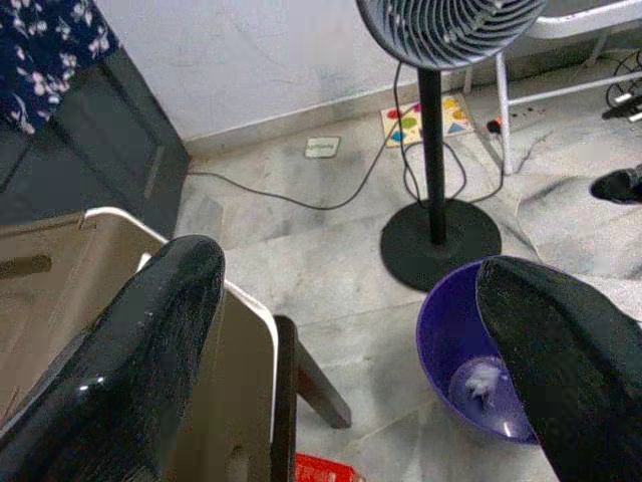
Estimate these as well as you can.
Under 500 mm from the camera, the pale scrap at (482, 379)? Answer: No
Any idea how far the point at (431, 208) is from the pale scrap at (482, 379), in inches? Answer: Around 14.3 in, point to point.
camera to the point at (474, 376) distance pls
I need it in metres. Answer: The camera is 0.800 m from the point at (474, 376).
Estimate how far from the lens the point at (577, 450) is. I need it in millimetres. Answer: Depth: 68 mm.
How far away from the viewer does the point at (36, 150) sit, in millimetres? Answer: Looks like 802 mm.
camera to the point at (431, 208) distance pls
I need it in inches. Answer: The depth is 35.2 in.
